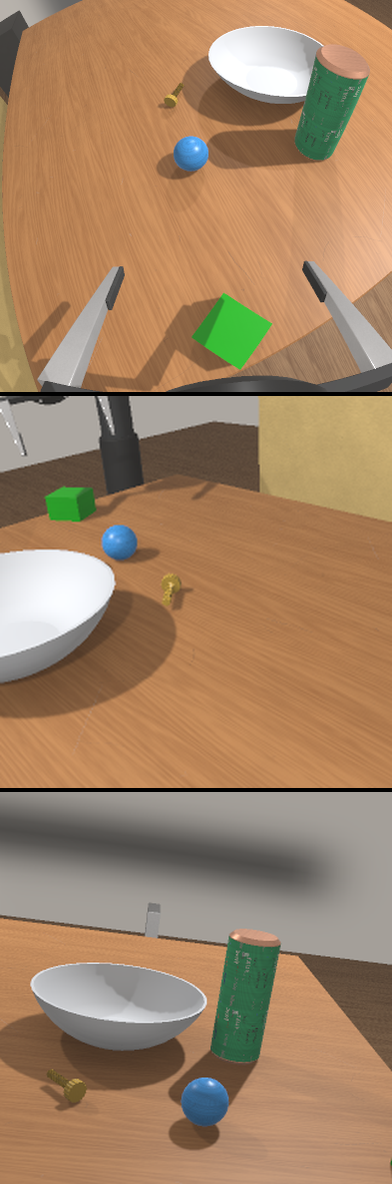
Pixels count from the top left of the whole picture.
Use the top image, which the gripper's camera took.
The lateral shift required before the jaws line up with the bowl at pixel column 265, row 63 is 10.3 cm right.
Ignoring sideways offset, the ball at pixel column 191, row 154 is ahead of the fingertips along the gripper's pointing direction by 14.9 cm.
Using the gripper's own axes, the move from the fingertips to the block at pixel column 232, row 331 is 1.8 cm right, 7.8 cm down and 2.0 cm forward.
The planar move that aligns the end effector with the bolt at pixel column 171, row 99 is 4.3 cm left and 10.2 cm up.
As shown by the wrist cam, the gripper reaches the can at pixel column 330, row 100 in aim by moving up.
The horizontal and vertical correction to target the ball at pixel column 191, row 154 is 1.6 cm left and 4.1 cm up.
